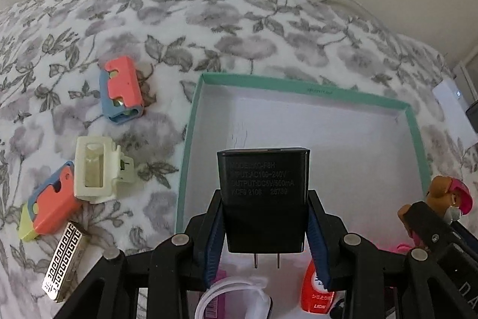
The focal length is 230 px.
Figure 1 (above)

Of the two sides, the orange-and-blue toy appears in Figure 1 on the left.
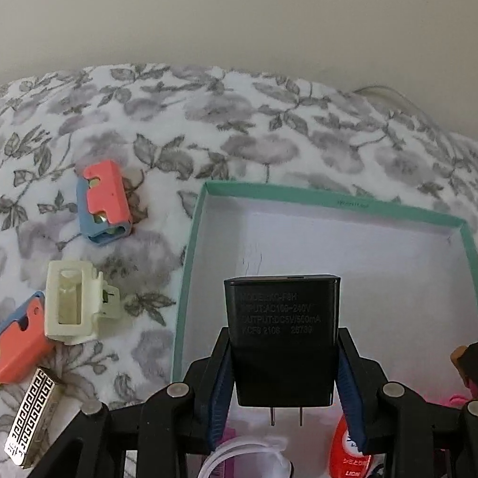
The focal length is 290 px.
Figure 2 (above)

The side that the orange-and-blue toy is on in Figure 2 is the left.
